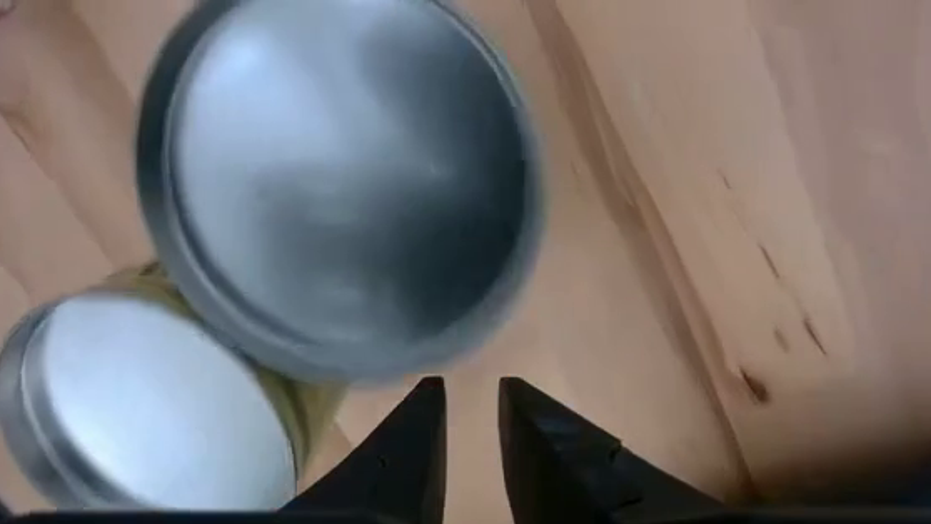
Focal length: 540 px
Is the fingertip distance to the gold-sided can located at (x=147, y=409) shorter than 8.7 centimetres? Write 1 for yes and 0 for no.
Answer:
1
